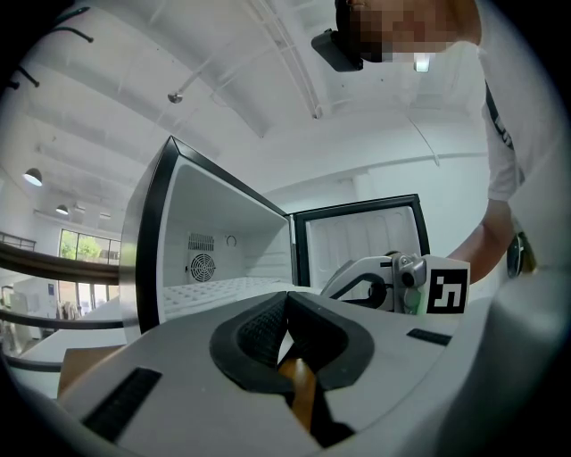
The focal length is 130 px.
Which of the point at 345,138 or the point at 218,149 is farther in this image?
the point at 218,149

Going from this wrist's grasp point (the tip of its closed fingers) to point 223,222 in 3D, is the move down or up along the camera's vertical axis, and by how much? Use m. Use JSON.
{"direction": "up", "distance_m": 0.066}

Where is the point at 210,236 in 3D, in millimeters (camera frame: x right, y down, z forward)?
(-262, 36, 423)

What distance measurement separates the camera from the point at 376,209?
0.406 metres

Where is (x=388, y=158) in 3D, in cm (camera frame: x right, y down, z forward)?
(147.4, -99.0, 156.1)

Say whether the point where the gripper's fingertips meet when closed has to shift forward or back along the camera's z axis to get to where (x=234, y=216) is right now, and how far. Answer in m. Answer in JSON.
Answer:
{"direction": "forward", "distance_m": 0.266}

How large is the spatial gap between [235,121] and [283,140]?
3.569ft

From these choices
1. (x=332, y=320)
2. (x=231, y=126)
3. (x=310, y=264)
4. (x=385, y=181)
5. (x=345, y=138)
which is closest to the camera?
(x=332, y=320)

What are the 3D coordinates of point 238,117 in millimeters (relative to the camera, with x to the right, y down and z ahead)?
(-969, -2201, 2192)

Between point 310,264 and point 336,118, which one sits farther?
point 336,118

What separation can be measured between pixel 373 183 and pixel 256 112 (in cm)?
250.4

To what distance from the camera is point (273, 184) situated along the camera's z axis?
235.3 cm

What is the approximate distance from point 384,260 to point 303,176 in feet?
7.004

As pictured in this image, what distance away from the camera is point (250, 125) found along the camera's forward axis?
2.325 m

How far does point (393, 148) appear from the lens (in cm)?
154.1

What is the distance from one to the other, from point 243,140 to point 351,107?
241.3 centimetres

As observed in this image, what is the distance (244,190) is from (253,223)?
0.179 meters

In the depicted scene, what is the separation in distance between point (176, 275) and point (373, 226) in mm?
616

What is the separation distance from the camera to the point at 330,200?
8.684 ft

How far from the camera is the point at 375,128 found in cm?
169.2

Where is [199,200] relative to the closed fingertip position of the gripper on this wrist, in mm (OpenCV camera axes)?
(-197, -110, 149)

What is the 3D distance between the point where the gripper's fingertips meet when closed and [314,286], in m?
0.373

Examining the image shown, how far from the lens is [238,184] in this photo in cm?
27.7

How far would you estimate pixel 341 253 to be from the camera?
431mm

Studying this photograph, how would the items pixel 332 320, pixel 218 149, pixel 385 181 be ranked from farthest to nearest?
1. pixel 218 149
2. pixel 385 181
3. pixel 332 320

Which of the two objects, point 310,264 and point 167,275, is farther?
point 310,264

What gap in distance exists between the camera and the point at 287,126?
2.458 metres
